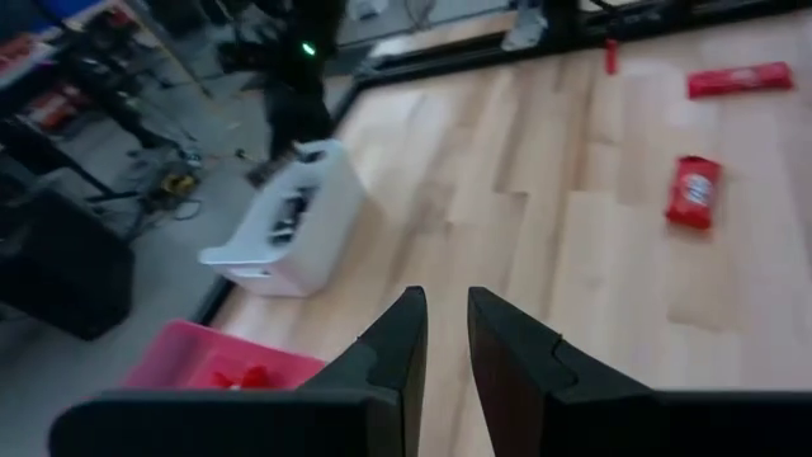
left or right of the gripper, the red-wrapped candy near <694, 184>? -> Right
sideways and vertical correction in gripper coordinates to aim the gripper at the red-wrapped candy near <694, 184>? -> Right 24.4 centimetres / down 2.9 centimetres
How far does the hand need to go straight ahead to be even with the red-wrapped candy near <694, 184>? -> Approximately 26.2 centimetres
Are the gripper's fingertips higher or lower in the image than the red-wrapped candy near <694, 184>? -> Lower
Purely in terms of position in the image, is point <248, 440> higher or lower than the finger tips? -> Lower
